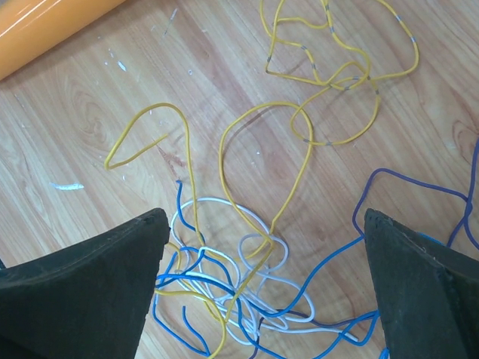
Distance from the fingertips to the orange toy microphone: 19.6 centimeters.
